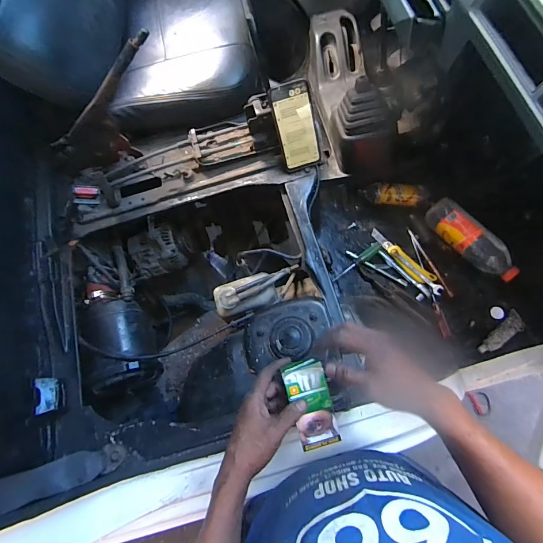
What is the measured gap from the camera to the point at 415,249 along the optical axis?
35.65 inches

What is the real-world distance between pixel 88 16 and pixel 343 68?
2.073ft

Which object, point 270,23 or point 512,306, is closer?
point 512,306

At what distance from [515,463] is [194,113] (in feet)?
2.623

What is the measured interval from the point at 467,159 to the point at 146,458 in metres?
0.913

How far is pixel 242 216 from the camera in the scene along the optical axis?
116.7 centimetres

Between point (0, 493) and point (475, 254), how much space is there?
0.991m

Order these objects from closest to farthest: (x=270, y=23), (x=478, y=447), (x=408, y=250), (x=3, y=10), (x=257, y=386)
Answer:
(x=478, y=447) < (x=257, y=386) < (x=3, y=10) < (x=408, y=250) < (x=270, y=23)

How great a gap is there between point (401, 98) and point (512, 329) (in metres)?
0.651

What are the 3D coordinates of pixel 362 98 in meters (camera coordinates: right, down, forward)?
(0.199, -0.379, 0.779)

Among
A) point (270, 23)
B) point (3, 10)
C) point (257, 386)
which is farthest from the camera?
point (270, 23)

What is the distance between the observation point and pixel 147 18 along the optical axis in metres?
0.811

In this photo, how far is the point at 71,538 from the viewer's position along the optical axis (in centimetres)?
48.5

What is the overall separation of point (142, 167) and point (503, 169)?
31.04 inches

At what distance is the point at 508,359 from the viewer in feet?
2.720

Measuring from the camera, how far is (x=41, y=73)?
684 mm

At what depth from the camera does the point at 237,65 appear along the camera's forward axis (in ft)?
2.507

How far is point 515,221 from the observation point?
0.791 meters

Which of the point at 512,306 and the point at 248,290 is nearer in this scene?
the point at 248,290

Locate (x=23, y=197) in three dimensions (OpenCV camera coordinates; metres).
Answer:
(-0.511, -0.152, 0.733)

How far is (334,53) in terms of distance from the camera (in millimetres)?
981

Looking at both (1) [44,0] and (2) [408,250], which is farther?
(2) [408,250]

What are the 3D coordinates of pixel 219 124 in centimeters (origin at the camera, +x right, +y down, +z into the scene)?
(-11.4, -32.3, 78.3)
